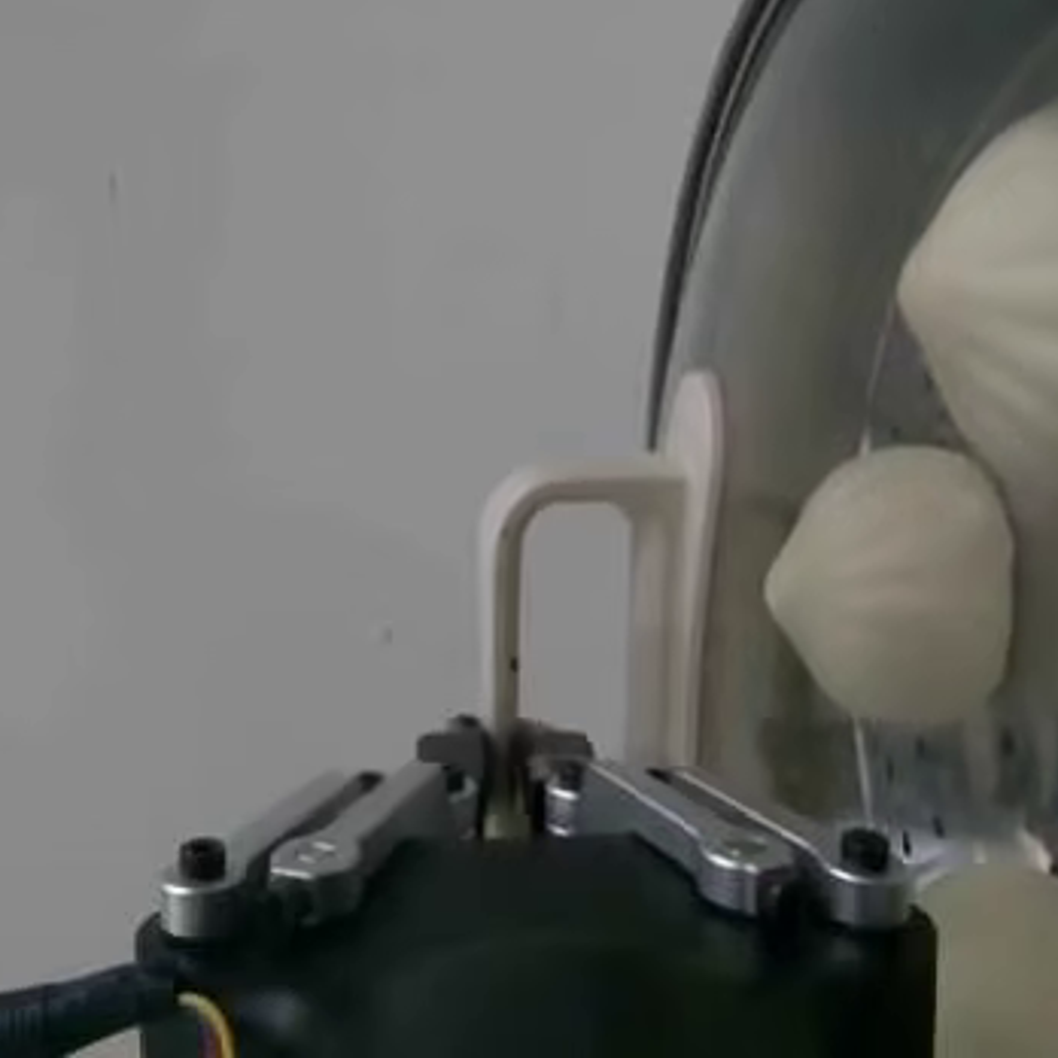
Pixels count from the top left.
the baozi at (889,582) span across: 2.4 inches
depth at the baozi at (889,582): 9.8 inches
